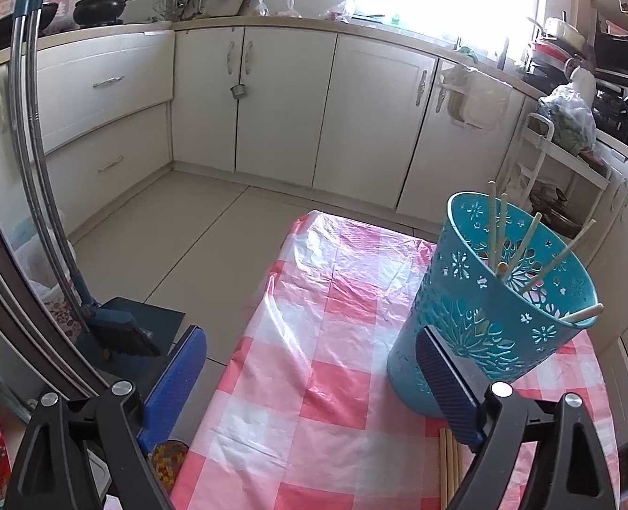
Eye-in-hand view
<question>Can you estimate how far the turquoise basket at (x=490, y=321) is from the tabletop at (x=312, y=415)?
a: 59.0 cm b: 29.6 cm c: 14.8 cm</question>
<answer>c</answer>
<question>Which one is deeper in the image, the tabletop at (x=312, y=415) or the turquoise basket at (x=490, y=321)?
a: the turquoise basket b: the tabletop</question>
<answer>b</answer>
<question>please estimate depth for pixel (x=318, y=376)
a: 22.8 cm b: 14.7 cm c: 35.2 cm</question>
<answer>a</answer>
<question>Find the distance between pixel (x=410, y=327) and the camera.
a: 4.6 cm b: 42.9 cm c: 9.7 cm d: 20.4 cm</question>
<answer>d</answer>
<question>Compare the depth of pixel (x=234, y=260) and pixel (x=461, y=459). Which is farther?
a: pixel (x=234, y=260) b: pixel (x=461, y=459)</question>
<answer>a</answer>
